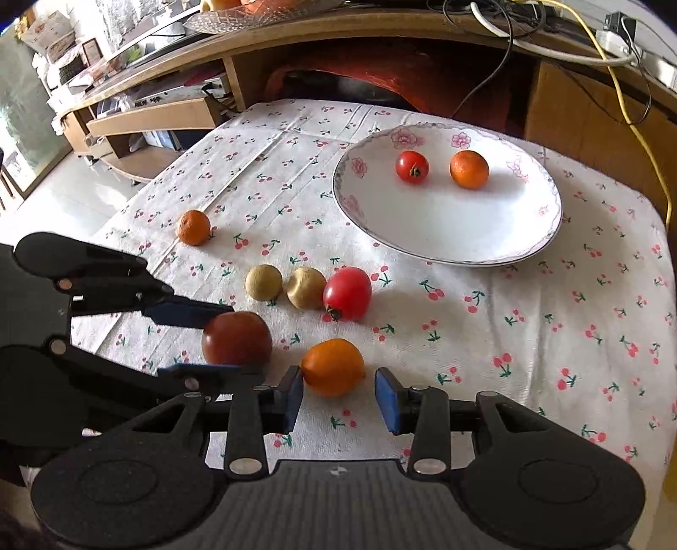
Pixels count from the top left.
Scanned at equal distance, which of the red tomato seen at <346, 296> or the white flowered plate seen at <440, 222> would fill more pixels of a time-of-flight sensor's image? the white flowered plate
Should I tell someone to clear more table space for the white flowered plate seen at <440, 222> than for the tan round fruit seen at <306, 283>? yes
